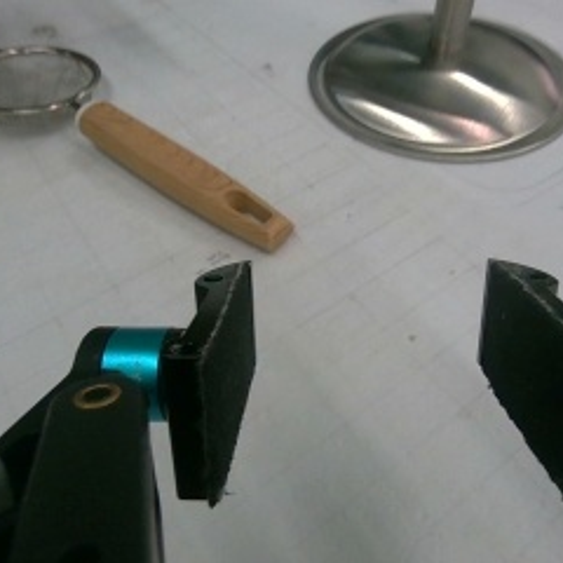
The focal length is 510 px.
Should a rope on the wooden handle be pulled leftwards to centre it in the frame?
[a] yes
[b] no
b

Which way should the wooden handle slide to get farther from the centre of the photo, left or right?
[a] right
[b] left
b

